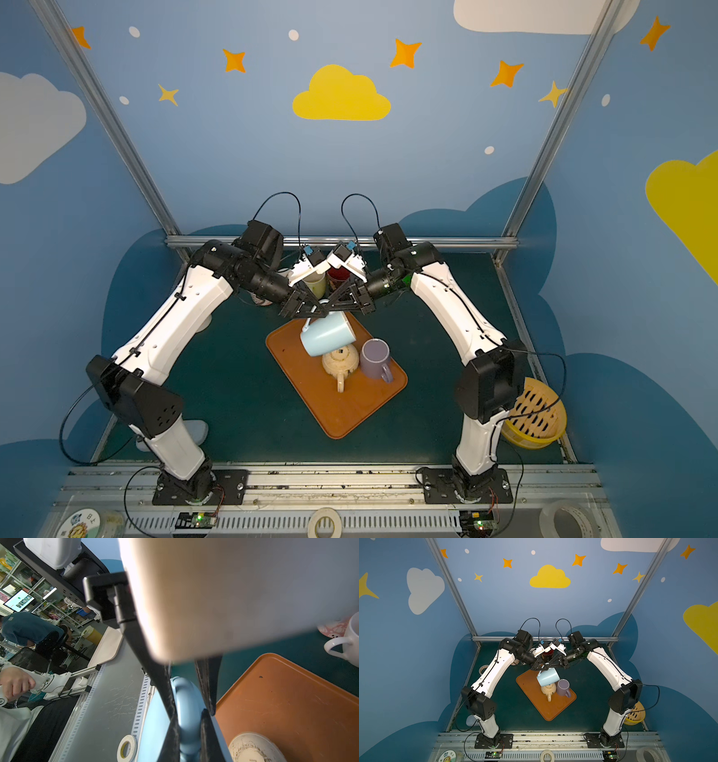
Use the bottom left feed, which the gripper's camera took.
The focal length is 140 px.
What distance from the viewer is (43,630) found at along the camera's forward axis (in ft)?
6.64

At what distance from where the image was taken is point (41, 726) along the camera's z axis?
2.685ft

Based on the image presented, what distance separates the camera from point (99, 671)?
82.7cm

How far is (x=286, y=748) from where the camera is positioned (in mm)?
282

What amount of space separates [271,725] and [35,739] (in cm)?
109.4

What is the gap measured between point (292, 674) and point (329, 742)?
0.13 meters

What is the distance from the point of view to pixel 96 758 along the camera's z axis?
1.703 feet

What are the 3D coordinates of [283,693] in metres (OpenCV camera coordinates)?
(0.243, 0.094, 0.326)

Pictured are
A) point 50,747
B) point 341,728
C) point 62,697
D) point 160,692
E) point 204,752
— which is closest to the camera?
point 204,752

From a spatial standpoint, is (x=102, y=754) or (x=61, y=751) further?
(x=61, y=751)

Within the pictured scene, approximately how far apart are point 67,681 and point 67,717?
0.882 ft

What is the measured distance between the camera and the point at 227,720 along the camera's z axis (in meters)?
0.36

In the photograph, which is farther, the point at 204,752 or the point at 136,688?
the point at 136,688

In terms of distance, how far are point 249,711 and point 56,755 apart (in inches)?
31.29

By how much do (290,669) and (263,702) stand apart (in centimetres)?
10.1

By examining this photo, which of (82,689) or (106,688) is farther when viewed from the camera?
(82,689)

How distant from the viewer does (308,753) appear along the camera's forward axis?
0.27 metres

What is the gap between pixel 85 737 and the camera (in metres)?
0.60

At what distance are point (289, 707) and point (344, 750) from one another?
88 millimetres

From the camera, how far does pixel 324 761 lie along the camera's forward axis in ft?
0.82

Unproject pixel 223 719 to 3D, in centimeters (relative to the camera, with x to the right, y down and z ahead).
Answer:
(11.3, 16.5, 36.6)

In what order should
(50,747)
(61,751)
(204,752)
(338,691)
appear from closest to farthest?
1. (204,752)
2. (338,691)
3. (61,751)
4. (50,747)

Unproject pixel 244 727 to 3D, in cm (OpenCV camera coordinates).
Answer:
(15.3, 16.9, 33.4)
